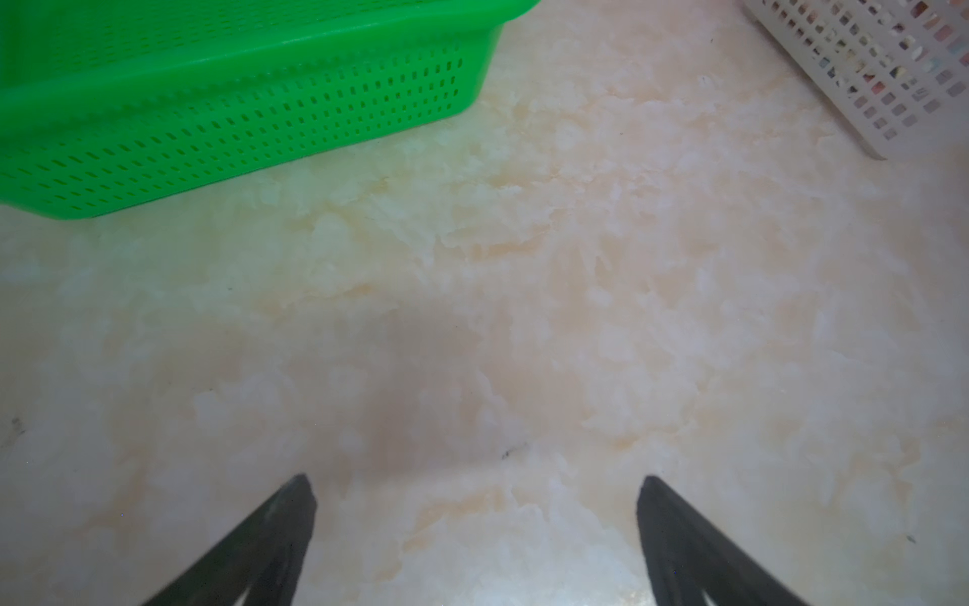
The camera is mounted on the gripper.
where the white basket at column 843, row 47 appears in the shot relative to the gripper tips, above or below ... above
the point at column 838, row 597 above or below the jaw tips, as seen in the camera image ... below
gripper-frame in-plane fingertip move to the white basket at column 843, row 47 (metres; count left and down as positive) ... (-0.287, -0.134)
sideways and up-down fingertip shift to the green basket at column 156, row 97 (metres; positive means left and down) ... (0.132, -0.096)
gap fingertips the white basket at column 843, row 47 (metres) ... 0.403
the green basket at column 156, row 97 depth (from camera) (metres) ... 0.143
